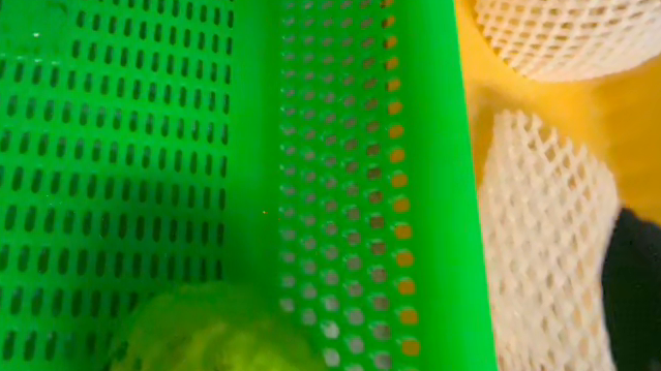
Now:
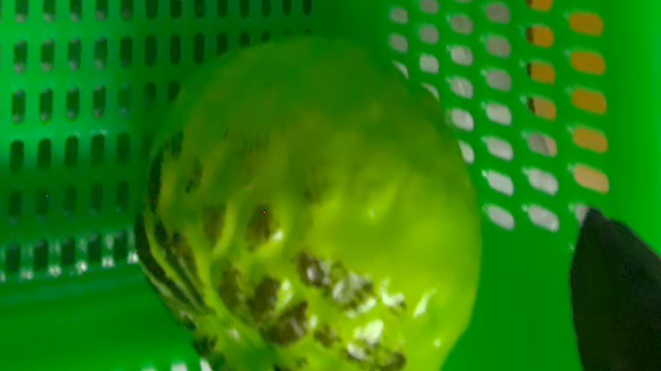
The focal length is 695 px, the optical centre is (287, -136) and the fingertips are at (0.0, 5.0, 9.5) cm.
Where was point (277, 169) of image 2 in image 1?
[196, 355]
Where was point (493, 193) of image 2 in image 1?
out of view
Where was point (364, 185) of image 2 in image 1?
[255, 368]
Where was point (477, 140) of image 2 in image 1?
out of view
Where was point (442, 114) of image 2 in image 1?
[316, 347]
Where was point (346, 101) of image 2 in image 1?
[246, 316]
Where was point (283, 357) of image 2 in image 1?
out of view
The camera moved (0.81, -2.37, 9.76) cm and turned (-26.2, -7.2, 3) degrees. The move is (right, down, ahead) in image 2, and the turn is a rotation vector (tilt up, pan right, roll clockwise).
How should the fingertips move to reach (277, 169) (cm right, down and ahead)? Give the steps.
Match in image 1: (196, 355)
Lens distortion: small
Corrected for the turn = (196, 355) rotated by (26.2, 7.2, -3) degrees = (307, -26)
Parallax in y = -26 - 169 = -195 px
Pixels from centre = -26 - (-136) = 110 px
Depth = (focal length * move down - pixels from centre * move ahead) / parallax = (695 * (-2.37) - 110 * 9.76) / (-195) = (-1647.15 - 1073.6) / (-195) = -2720.75 / (-195) = 14.0 cm
Right of the camera ≈ -0.2 cm
Down from the camera ≈ 5.7 cm
Offset = (right, down, depth) - fingertips = (-0.2, 5.7, 14.0) - (0.0, 5.0, 9.5) = (-0.2, 0.7, 4.5) cm
Between the fingers? no
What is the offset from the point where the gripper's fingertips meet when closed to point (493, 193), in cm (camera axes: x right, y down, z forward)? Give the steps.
Match in image 1: out of view, so can't triangulate
Depth ≈ 16.2 cm
Right of the camera ≈ 4.9 cm
Down from the camera ≈ 7.2 cm
Offset = (right, down, depth) - fingertips = (4.9, 7.2, 16.2) - (0.0, 5.0, 9.5) = (4.9, 2.2, 6.7) cm
Between the fingers? no
